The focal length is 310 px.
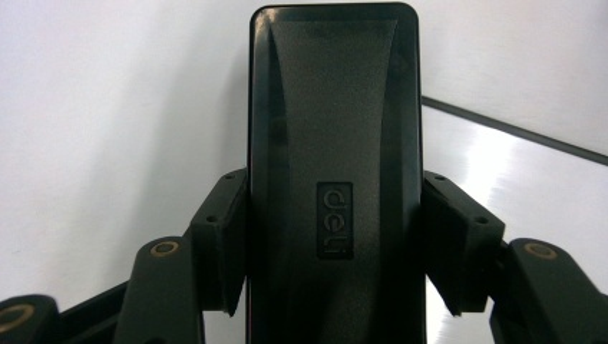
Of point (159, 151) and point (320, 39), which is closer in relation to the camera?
point (320, 39)

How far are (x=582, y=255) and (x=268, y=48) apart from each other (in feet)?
0.433

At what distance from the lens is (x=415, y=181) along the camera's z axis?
7.9 cm

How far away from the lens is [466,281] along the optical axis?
6.6 cm

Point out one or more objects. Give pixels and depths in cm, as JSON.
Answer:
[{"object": "black oblong box", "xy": [333, 178], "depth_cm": 7.9}]

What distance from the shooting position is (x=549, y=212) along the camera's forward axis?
11.5 cm

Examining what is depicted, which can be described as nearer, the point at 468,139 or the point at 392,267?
the point at 392,267

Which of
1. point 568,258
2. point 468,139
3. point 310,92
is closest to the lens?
point 568,258

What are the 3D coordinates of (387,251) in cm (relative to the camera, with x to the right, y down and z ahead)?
(2.1, 2.0, 7.8)

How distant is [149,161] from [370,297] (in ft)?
0.352

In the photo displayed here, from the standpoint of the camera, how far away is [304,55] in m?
0.081

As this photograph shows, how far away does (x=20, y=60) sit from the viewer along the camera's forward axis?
14.3cm

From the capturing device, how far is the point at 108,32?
14.0cm

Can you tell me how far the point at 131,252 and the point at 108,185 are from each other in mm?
31

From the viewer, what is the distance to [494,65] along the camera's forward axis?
12.3 centimetres

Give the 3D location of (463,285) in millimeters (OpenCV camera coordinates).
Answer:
(34, 24, 66)

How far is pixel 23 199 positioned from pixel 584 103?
0.238 metres

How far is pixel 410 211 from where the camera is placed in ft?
0.258
